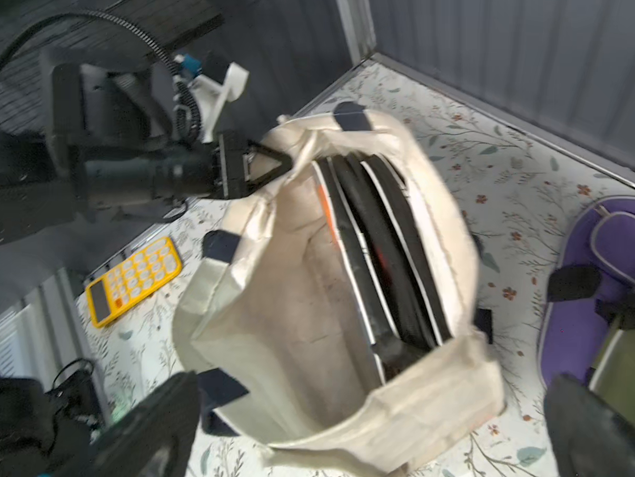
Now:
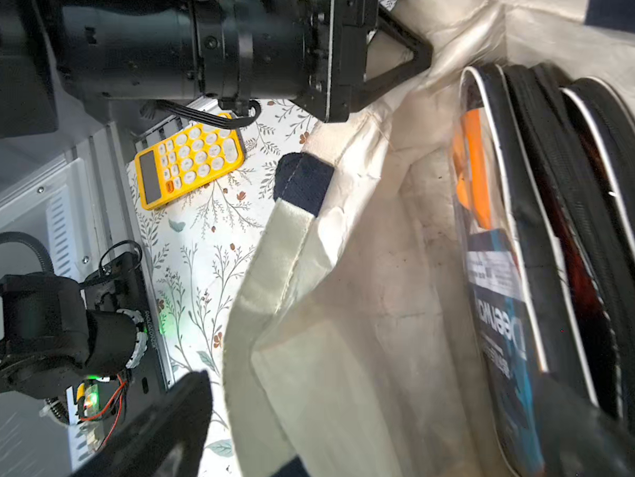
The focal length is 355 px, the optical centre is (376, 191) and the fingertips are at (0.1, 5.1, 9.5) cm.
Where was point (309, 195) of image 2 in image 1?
[224, 253]
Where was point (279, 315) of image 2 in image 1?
[207, 315]
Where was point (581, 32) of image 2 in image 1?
[352, 134]
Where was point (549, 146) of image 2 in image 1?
[353, 189]
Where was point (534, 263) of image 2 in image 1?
[349, 247]
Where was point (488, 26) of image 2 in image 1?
[314, 140]
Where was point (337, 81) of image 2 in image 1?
[229, 178]
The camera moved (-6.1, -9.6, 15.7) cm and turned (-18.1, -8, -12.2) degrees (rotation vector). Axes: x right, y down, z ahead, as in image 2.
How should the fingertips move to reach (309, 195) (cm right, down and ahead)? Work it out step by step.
Match in image 1: (224, 253)
Lens distortion: small, but non-square pixels can throw off triangulation
Depth ≈ 23.3 cm
Right of the camera = (x − centre x) × depth ÷ focal length = (309 − 376) × 23.3 ÷ 355 = -4.4 cm
Down from the camera = (y − centre y) × depth ÷ focal length = (195 − 191) × 23.3 ÷ 355 = 0.3 cm
Offset = (right, down, depth) − fingertips = (-4.4, 0.3, 23.3) − (0.1, 5.1, 9.5) = (-4.5, -4.8, 13.8) cm
Between the fingers? no
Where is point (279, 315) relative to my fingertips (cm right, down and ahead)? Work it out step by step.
Match in image 1: (207, 315)
Lens distortion: small
Corrected for the turn = (207, 315) rotated by (18.1, 8, 12.2) degrees = (261, 166)
Shift in y = 166 − 315 = -149 px
Pixels from centre = 166 − 191 = -25 px
Depth = (focal length × move down − pixels from centre × move ahead) ÷ shift = (355 × (-9.6) − (-25) × 15.7) ÷ (-149) = (-3408 − (-392.5)) ÷ (-149) = -3015.5 ÷ (-149) = 20.2 cm
Right of the camera ≈ -5.5 cm
Down from the camera ≈ 6.6 cm
Offset = (right, down, depth) − fingertips = (-5.5, 6.6, 20.2) − (0.1, 5.1, 9.5) = (-5.6, 1.5, 10.7) cm
Between the fingers? no
